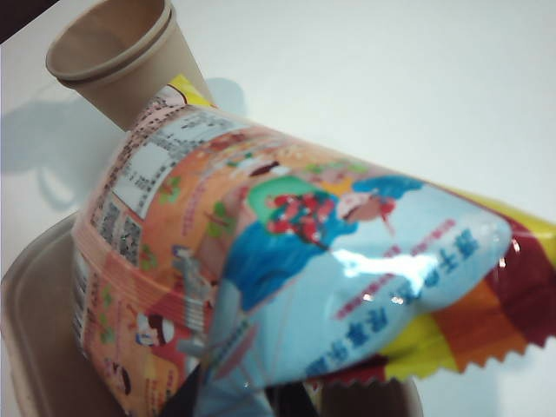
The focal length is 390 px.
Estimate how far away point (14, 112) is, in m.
0.423
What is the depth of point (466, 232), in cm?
6.4
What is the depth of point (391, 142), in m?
0.237
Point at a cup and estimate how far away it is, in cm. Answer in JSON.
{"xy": [142, 54], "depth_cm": 19.7}
